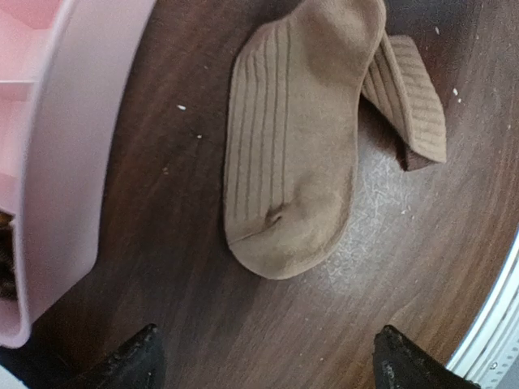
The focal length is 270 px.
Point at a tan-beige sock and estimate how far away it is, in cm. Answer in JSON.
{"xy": [302, 68], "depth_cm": 14.2}
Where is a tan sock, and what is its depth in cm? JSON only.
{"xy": [399, 88], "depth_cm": 12.6}
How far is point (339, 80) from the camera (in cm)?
13.9
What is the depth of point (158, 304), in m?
0.165
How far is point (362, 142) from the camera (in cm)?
16.1
